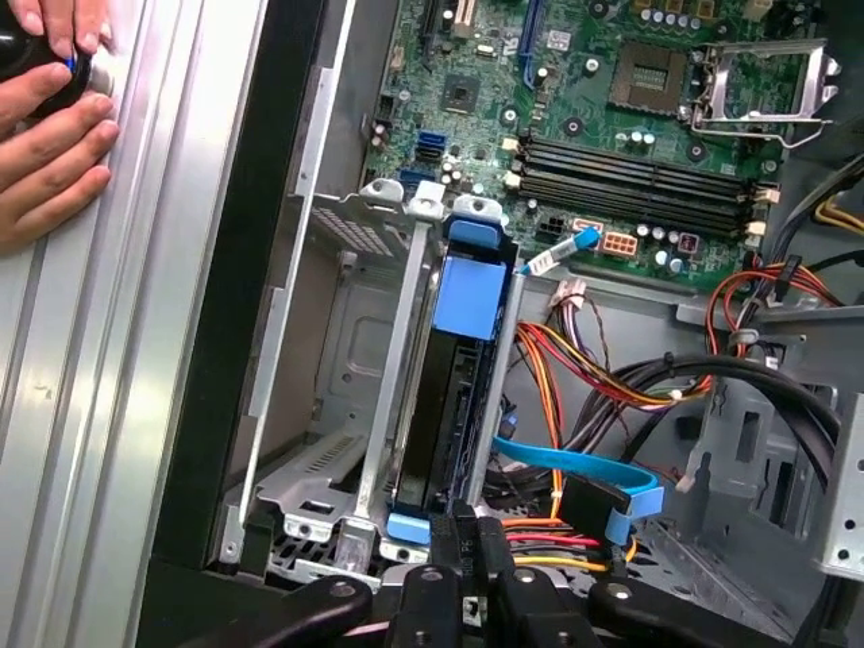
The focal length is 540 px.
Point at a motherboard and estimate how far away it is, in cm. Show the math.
Location: (544, 107)
Endpoints: (385, 82), (784, 152)
Size in the image = sqrt((784 - 385)**2 + (152 - 82)**2) = 405 px
True size ~ 24.5 cm
Depth = focal length * true size / size in the image = 540 * 24.5 / 405 = 32.7 cm
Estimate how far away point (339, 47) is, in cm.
18.1
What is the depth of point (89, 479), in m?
0.36
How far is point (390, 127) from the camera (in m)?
0.33
